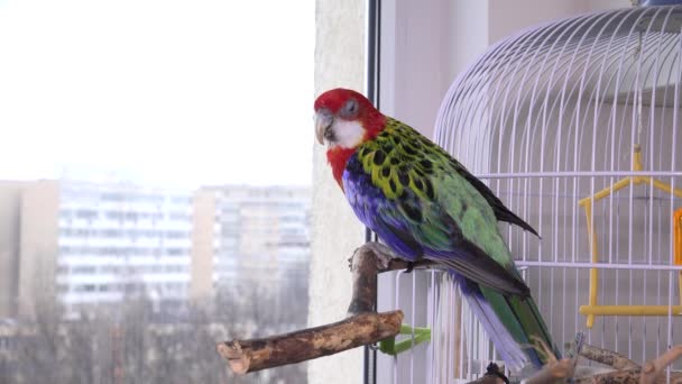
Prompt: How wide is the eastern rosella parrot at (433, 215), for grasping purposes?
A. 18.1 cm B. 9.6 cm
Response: B

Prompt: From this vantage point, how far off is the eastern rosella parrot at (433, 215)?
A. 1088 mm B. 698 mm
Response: A

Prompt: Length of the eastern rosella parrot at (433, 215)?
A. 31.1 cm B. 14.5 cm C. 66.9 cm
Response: A

